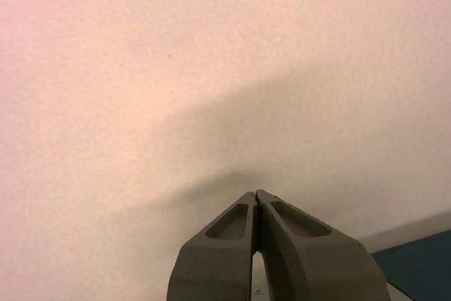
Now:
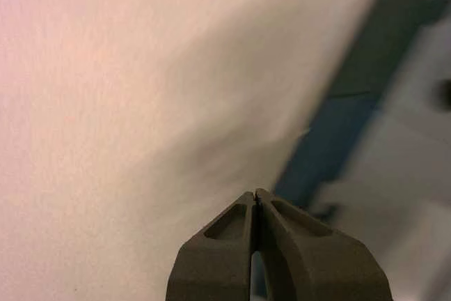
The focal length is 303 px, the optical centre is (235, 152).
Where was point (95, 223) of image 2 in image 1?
[152, 269]
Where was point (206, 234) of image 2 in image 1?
on the gripper
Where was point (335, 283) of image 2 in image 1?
on the gripper
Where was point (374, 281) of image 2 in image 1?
on the gripper
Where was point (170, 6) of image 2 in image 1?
[278, 97]
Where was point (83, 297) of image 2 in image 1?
out of view
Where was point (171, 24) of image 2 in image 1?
[275, 111]
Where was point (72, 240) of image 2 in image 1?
[122, 281]
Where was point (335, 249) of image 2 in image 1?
on the gripper
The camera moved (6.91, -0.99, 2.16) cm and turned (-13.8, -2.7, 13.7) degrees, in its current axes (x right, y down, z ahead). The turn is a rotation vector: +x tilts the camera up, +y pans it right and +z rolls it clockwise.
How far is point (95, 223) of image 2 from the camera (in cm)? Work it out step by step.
Same point in image 1: (152, 269)
Lens distortion: small
With the camera's turn undone = (152, 269) rotated by (13.8, 2.7, -13.7) degrees = (191, 204)
Disparity in x = 191 − 95 = 96 px
Pixels from centre = 191 − 235 = -44 px
Depth = (focal length × move right − pixels from centre × move ahead) / disparity = (303 × 6.91 − (-44) × 2.16) / 96 = (2093.73 − (-95.04)) / 96 = 2188.77 / 96 = 22.8 cm
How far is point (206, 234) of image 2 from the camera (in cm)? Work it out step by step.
Same point in image 1: it moves with the camera, so can't triangulate
Depth by eye ≈ 9.2 cm
